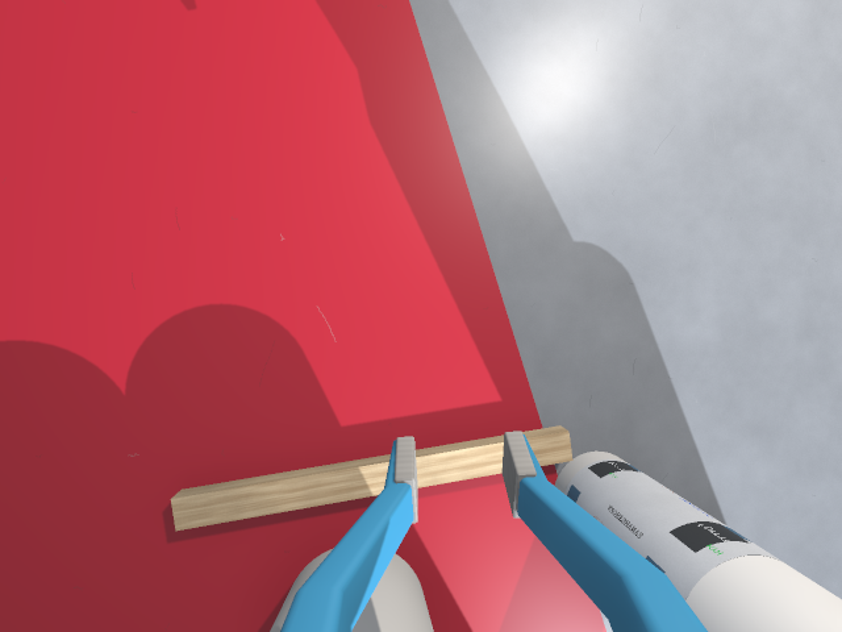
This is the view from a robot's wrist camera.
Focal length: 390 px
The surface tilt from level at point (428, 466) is 0°.
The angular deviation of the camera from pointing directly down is 5°.
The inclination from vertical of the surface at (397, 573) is 6°.
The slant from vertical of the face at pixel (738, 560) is 1°.
